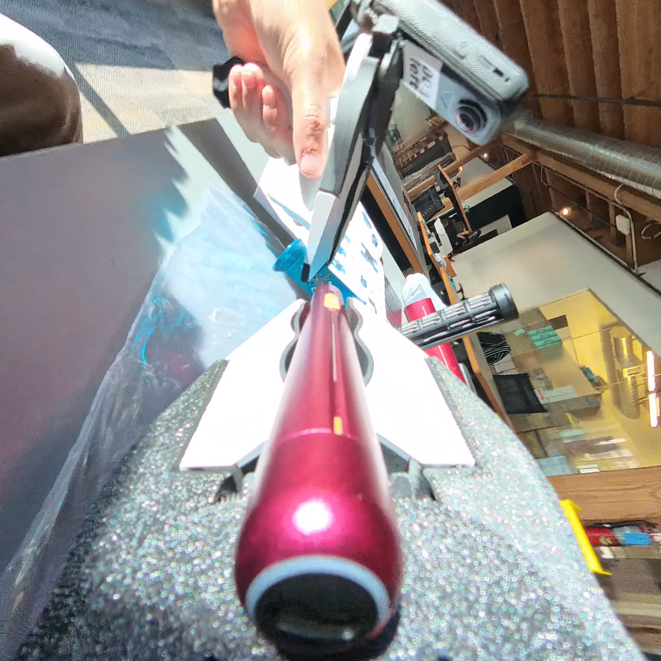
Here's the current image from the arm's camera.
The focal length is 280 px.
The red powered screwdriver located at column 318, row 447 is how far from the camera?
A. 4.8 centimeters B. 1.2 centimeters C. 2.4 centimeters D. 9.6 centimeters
A.
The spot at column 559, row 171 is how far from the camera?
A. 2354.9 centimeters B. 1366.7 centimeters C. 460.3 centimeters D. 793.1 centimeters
C.
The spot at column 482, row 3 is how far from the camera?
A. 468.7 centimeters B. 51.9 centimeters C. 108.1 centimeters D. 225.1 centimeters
A.
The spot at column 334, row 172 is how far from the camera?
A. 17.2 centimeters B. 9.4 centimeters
A.
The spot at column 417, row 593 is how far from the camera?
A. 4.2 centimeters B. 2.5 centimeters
A.
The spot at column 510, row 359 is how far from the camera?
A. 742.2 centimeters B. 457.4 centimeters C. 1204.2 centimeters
B.
